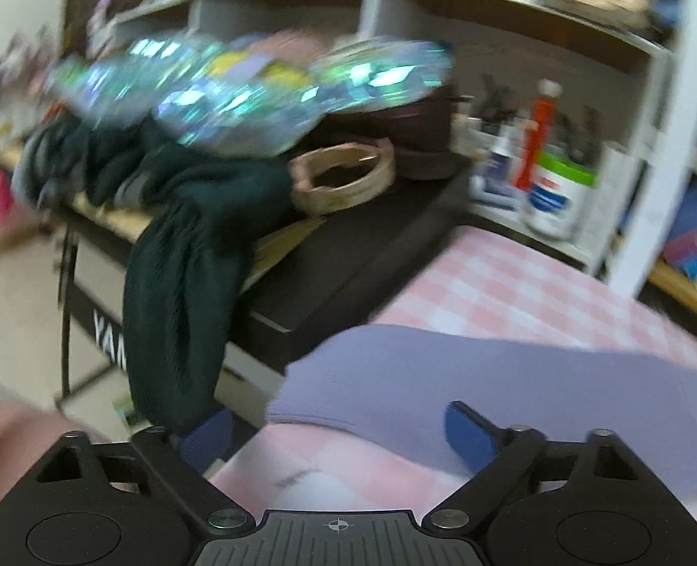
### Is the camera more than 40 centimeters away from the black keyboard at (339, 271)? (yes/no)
No

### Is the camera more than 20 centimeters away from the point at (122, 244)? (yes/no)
Yes

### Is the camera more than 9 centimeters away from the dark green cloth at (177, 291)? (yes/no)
Yes

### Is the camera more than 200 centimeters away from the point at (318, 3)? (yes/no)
No

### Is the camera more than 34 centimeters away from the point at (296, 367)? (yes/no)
No

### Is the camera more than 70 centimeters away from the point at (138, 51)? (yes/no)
No

